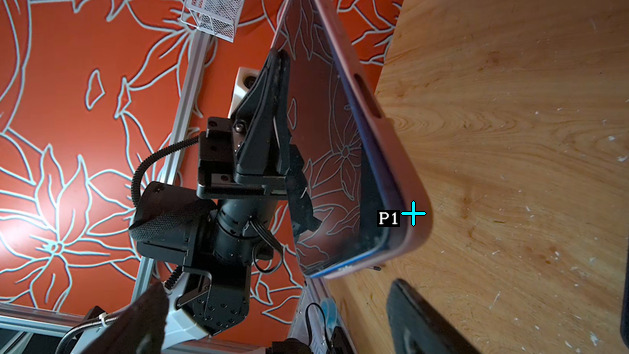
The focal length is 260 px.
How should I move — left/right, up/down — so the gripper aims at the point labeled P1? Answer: right 0.041 m; up 0.035 m
